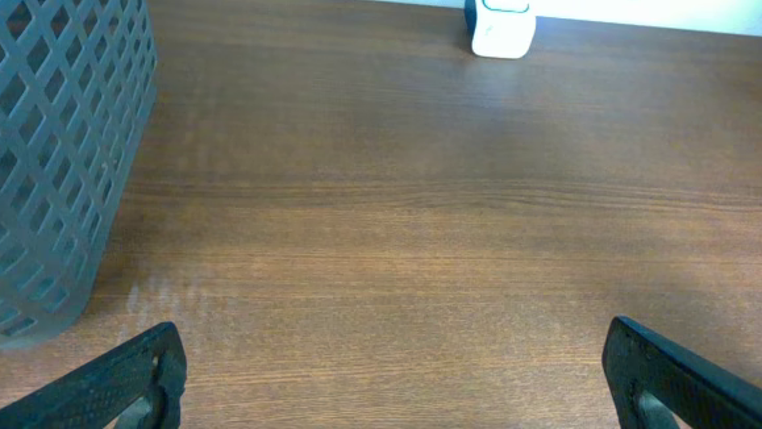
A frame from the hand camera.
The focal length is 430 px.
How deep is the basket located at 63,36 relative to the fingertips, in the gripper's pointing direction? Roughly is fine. 22 centimetres
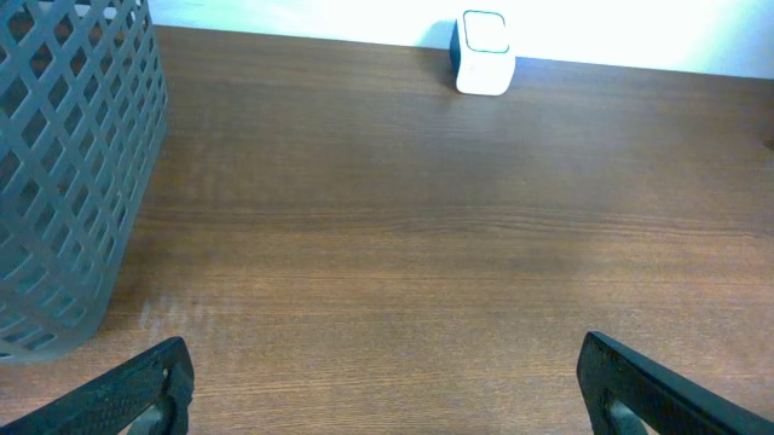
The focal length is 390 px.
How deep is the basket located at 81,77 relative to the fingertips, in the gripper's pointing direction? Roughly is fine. 22 centimetres
